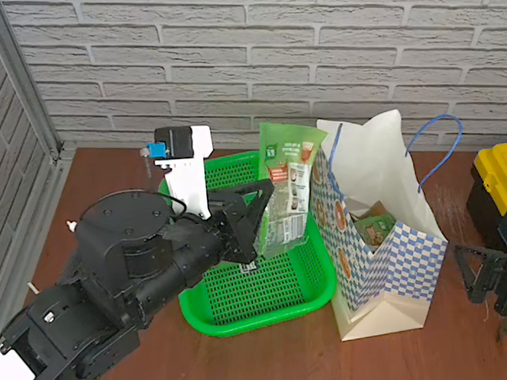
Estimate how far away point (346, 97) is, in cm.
115.5
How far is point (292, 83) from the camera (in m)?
1.131
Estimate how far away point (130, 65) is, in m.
1.102
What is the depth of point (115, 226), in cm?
41.2
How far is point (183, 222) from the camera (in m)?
0.529
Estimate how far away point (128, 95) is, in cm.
115.6
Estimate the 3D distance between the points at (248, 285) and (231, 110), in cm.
41.3
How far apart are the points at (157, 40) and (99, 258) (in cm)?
75.5
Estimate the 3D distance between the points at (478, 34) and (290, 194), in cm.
63.5
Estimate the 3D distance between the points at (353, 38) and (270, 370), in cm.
64.8
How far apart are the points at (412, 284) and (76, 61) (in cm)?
79.5
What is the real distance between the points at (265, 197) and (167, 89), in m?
0.649
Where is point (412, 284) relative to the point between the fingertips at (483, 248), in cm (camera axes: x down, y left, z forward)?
7.2, 5.3, 16.1
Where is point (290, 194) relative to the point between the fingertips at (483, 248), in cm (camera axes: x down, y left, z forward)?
-7.0, 25.1, -4.3
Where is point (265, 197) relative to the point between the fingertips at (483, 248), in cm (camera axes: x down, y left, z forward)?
-6.6, 27.9, -9.7
